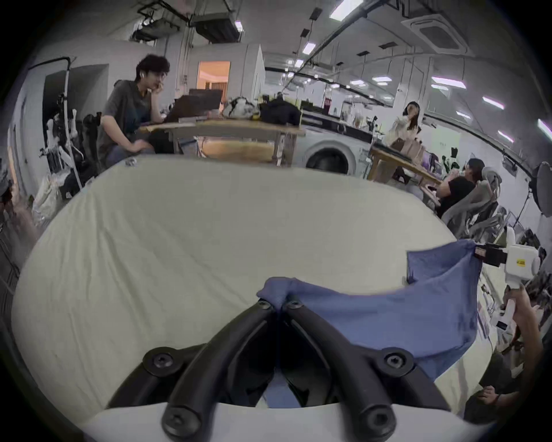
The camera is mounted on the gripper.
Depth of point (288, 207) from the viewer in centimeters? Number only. 49.1
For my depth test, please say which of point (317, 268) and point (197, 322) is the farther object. point (317, 268)
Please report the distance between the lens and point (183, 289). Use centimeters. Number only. 24.0
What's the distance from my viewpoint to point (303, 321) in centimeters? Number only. 7.4
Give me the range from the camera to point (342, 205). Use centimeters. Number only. 56.3
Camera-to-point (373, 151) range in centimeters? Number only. 105.2
